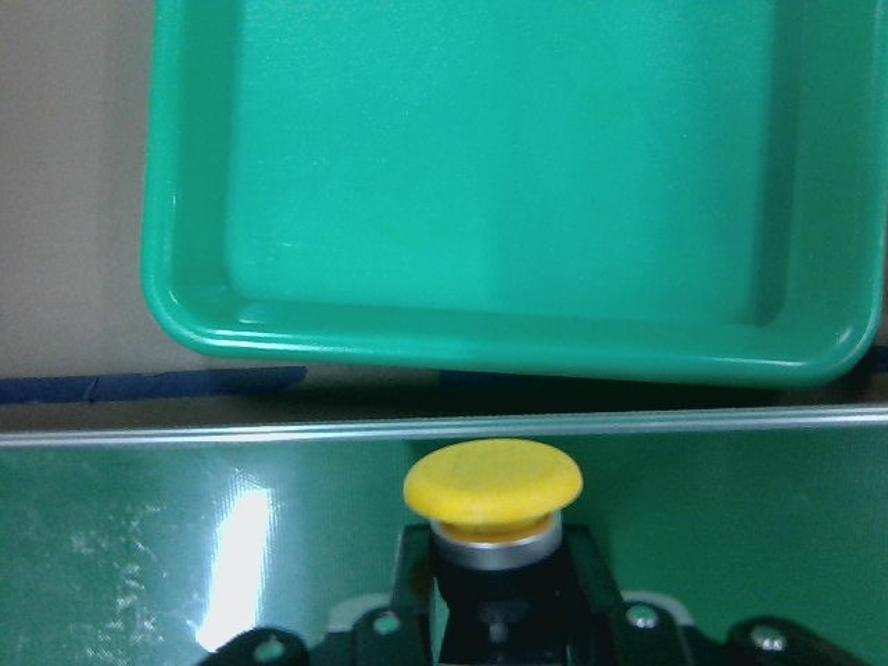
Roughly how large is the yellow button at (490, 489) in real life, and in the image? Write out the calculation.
True size ≈ 4.1 cm
Edge pixels: (404, 489), (580, 489)
Apparent size = 580 - 404 = 176 px
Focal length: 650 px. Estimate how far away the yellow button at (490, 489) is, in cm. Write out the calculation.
Depth = focal length · true size / apparent size = 650 · 4.1 / 176 = 15.1 cm
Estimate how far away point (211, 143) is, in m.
0.232
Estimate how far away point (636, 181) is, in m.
0.240
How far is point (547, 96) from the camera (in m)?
0.240
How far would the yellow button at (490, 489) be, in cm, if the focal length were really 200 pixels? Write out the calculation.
Depth = focal length · true size / apparent size = 200 · 4.1 / 176 = 4.7 cm
